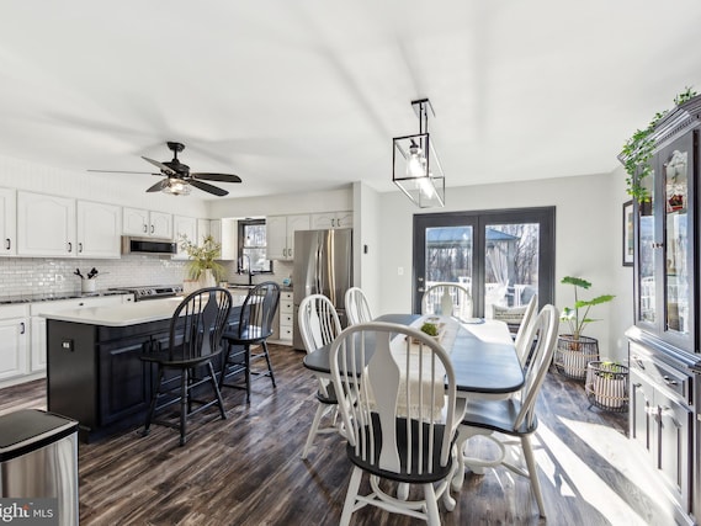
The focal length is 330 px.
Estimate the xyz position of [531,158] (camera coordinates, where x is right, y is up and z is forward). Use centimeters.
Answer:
(189, 109, 338)

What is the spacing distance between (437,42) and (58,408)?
11.5ft

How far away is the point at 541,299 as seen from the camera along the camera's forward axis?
4214 millimetres

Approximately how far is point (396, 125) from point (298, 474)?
256cm

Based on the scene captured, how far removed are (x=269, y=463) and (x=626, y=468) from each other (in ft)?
7.41

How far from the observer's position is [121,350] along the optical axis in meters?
2.50

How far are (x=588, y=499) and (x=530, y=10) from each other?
248cm

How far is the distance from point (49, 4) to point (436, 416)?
2447 millimetres

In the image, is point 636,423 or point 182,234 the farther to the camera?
point 182,234

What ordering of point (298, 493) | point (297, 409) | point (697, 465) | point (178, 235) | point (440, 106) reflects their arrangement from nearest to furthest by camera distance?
1. point (697, 465)
2. point (298, 493)
3. point (440, 106)
4. point (297, 409)
5. point (178, 235)

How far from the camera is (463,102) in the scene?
2.25m

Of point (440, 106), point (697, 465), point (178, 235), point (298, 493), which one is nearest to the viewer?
point (697, 465)

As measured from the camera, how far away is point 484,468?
2021 millimetres

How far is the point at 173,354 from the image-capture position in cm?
245

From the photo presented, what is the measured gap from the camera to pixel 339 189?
5.03 metres

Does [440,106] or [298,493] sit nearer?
[298,493]

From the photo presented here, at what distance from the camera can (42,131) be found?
2.98m

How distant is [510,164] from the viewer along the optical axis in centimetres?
360

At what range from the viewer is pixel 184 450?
7.65 ft

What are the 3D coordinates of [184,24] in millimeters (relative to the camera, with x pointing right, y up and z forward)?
(-777, 1124, 1612)

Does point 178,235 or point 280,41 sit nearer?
point 280,41

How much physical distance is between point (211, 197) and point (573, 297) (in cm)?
566

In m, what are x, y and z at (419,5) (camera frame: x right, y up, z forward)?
(0.30, 1.11, 1.42)
